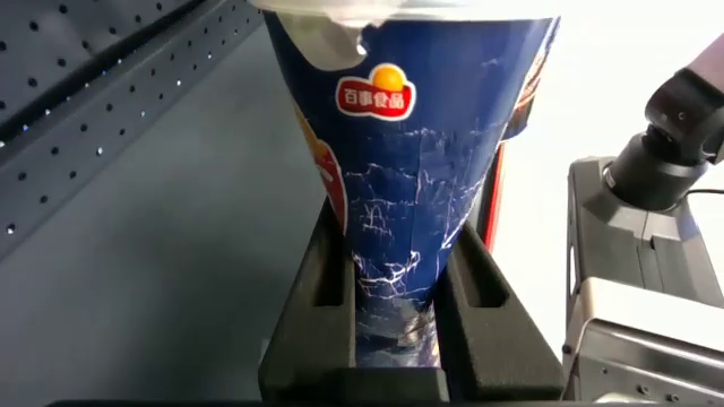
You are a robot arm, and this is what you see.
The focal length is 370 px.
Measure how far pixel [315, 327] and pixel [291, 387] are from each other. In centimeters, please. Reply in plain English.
The distance of pixel [315, 327] from pixel [291, 387] is about 1.2 cm.
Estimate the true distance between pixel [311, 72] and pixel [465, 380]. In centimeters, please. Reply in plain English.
Pixel [311, 72] and pixel [465, 380] sit about 6.0 cm from each other.
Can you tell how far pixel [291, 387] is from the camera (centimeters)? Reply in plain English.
The camera sees pixel [291, 387] at a depth of 6.3 cm.
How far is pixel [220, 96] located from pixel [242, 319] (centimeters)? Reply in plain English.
A straight line from pixel [220, 96] to pixel [242, 319] would be 23.4 cm long.
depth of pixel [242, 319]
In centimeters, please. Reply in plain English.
The distance from the camera to pixel [242, 319] is 24.3 cm.
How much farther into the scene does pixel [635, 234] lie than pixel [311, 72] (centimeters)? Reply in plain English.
Depth-wise, pixel [635, 234] exceeds pixel [311, 72] by 36.2 cm.
